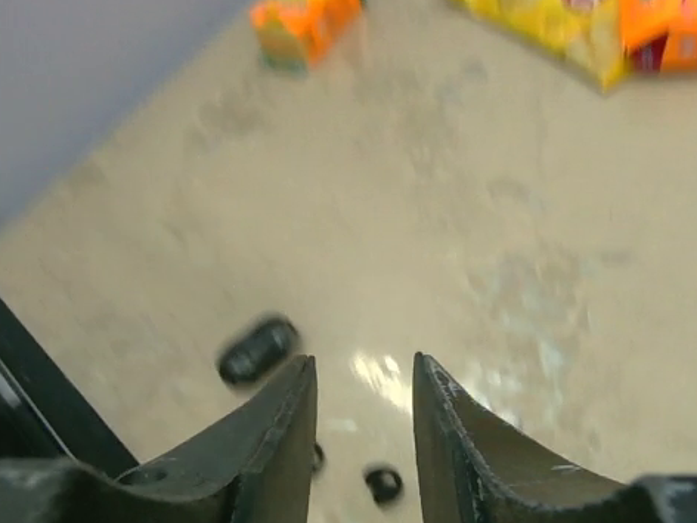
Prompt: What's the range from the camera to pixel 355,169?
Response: 539 millimetres

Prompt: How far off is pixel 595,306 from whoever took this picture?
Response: 392 millimetres

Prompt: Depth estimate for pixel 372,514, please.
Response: 360 millimetres

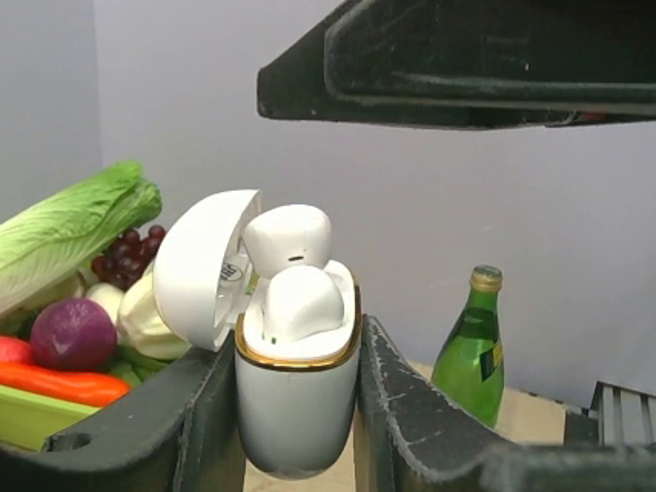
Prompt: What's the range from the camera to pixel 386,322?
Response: 784 millimetres

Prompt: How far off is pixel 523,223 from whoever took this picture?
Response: 681 millimetres

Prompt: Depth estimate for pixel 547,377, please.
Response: 723 millimetres

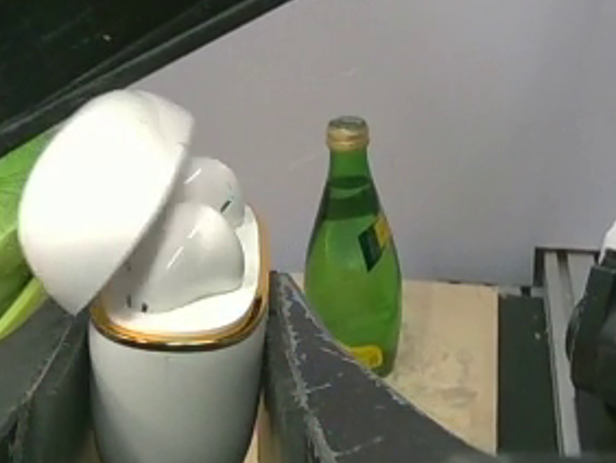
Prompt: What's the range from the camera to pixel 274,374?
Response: 103 millimetres

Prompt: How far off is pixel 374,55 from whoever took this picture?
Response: 715 millimetres

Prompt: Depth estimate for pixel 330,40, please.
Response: 716 millimetres

